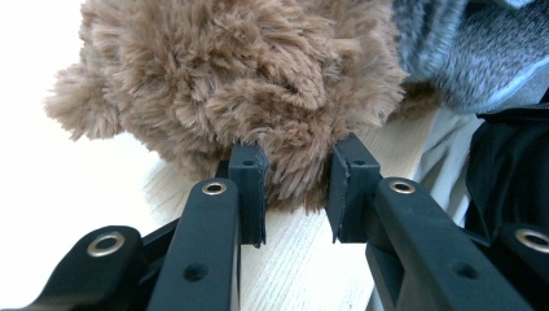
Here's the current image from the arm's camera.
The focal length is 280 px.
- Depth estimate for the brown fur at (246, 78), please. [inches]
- 4 inches
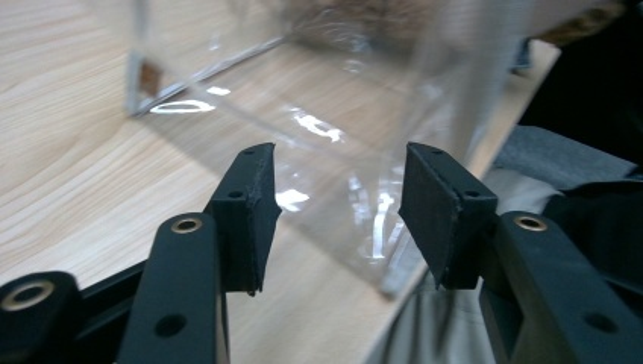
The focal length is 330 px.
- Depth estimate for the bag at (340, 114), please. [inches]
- 12 inches
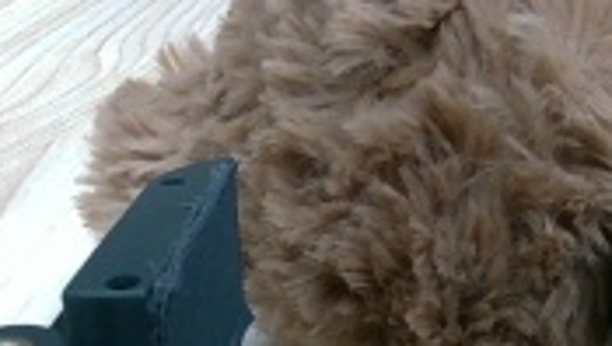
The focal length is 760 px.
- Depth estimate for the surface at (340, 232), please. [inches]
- 5 inches
